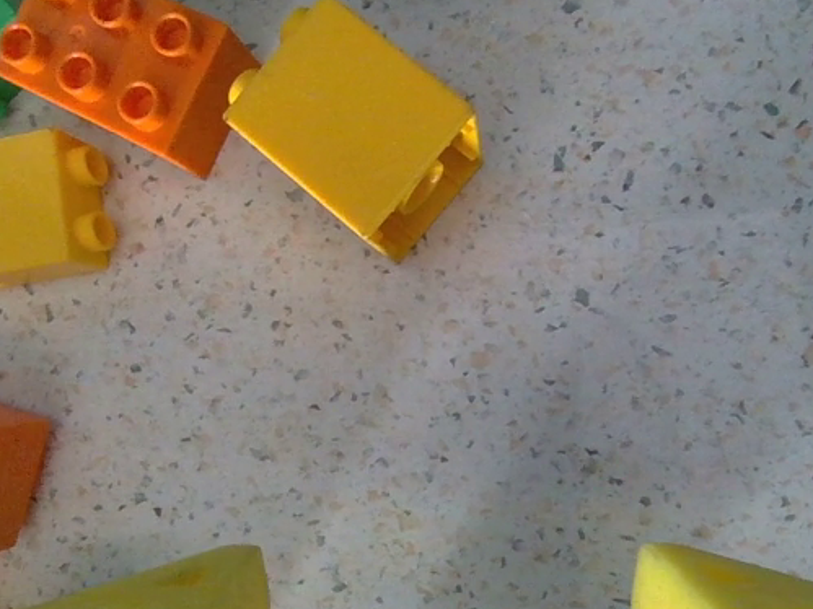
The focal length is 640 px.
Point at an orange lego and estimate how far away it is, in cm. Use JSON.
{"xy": [119, 57], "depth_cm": 13.8}
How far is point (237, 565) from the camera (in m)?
0.082
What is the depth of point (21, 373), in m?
0.160
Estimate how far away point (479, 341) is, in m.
0.147
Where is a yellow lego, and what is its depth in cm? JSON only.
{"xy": [355, 122], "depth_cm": 11.9}
